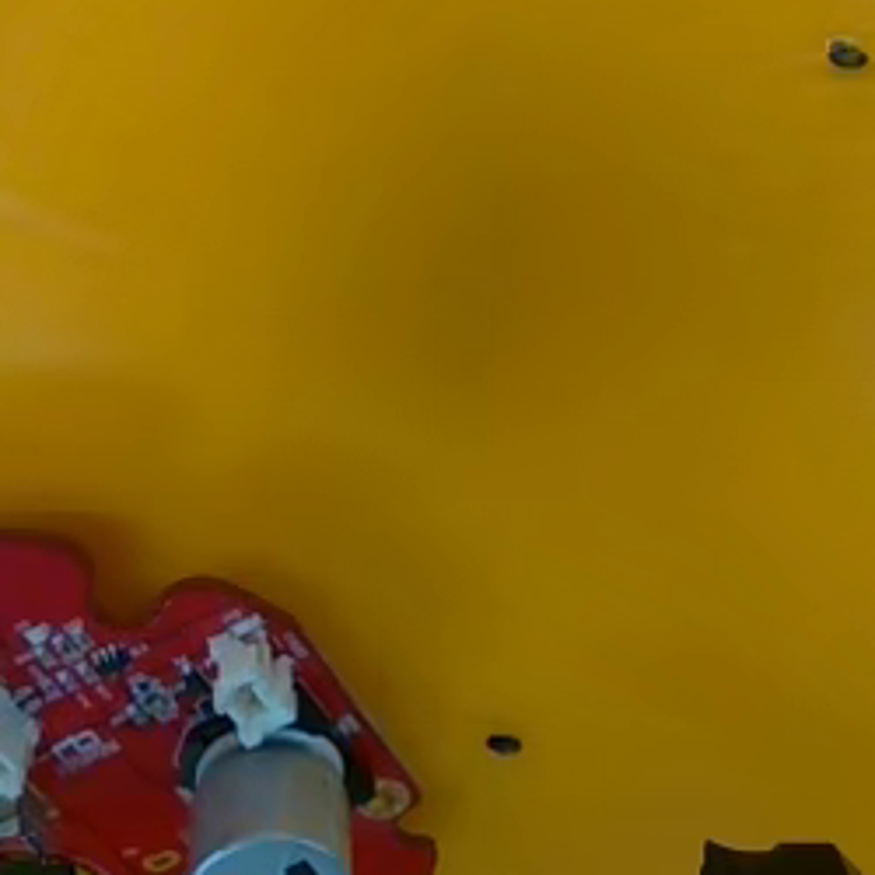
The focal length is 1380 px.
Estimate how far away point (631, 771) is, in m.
0.16
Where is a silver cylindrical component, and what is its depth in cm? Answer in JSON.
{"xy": [274, 841], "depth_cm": 12.8}
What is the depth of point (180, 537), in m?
0.15
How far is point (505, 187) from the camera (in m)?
0.14
